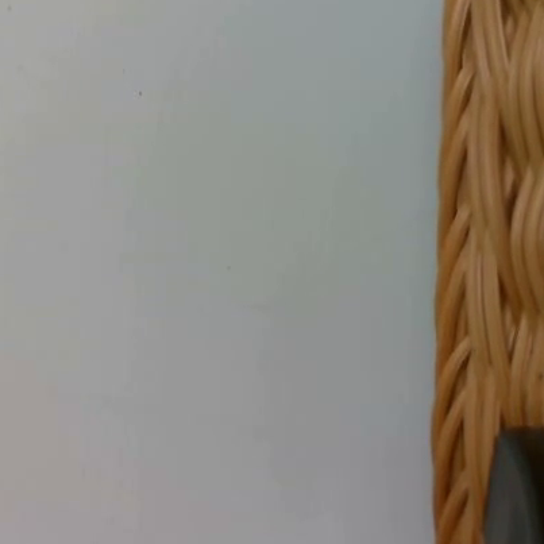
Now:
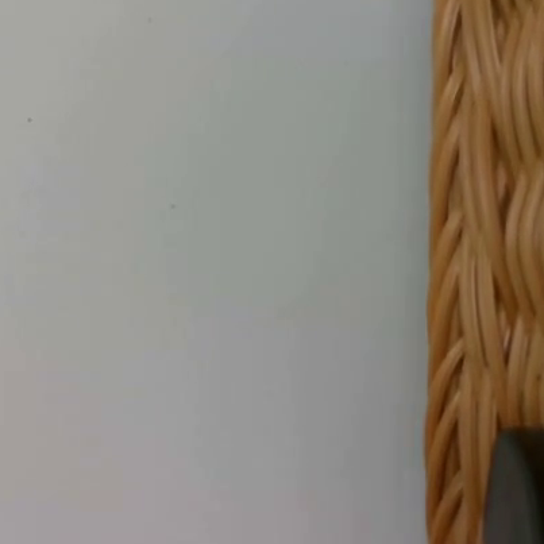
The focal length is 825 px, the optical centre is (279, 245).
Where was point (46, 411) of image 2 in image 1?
[27, 271]
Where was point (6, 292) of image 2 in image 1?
out of view
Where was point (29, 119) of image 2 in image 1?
[12, 15]
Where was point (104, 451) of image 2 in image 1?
[81, 311]
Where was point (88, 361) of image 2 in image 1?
[66, 230]
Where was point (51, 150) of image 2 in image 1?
[32, 43]
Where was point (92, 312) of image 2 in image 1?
[69, 188]
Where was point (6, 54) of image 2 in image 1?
out of view
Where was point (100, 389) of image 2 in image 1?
[77, 256]
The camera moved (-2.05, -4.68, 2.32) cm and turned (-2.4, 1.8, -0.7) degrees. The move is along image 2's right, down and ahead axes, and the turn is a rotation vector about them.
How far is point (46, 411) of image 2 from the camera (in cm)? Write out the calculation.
In image 1: (27, 271)
Lens distortion: small
Without the rotation = (27, 271) rotated by (2.4, -1.8, 0.7) degrees = (-2, 233)
Shift in y = 233 - 411 = -178 px
Pixels from centre = 233 - 245 = -12 px
Depth = (focal length * move down - pixels from centre * move ahead) / shift = (825 * (-4.68) - (-12) * 2.32) / (-178) = (-3861 - (-27.84)) / (-178) = -3833.16 / (-178) = 21.5 cm
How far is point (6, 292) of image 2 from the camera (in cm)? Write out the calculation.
In image 1: out of view, so can't triangulate
Depth by eye ~ 21.4 cm
